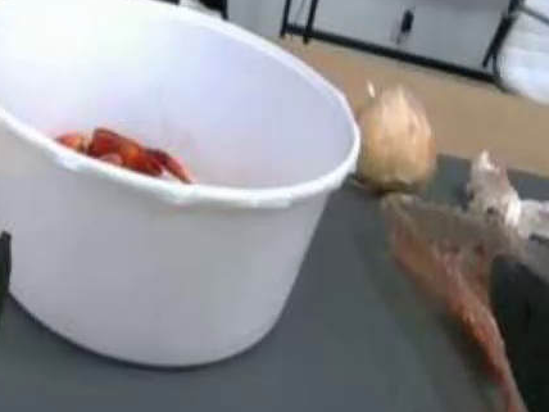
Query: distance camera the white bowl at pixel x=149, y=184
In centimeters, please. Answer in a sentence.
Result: The white bowl at pixel x=149, y=184 lies at roughly 25.8 cm from the camera.
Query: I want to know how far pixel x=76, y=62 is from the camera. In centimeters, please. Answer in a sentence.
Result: The distance from the camera to pixel x=76, y=62 is 42.4 cm.
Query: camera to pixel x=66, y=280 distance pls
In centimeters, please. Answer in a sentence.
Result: Looking through the camera, pixel x=66, y=280 is about 29.2 cm away.
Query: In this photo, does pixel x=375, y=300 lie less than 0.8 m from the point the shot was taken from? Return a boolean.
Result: True
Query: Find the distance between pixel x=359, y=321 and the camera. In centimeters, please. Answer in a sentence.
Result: In camera coordinates, pixel x=359, y=321 has a depth of 41.0 cm.
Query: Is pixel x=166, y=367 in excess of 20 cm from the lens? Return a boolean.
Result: True
